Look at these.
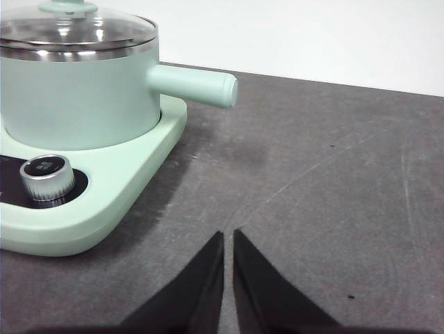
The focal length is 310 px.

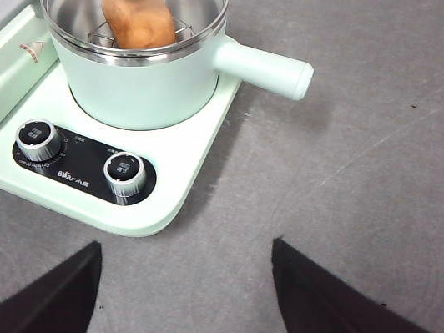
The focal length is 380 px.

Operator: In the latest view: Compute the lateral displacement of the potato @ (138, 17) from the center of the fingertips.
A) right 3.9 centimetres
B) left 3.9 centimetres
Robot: B
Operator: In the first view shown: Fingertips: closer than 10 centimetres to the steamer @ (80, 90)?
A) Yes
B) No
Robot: B
